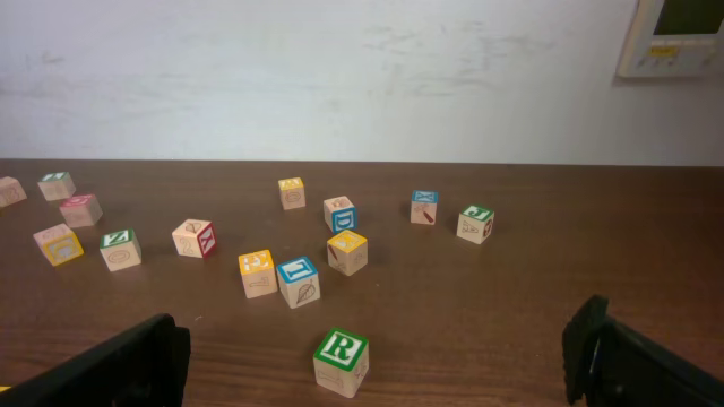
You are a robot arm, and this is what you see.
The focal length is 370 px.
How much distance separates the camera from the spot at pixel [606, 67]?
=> about 537 millimeters
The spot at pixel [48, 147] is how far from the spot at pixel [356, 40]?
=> about 597 millimeters
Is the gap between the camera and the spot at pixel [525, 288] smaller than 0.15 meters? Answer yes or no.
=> no
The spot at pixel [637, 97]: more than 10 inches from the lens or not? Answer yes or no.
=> yes
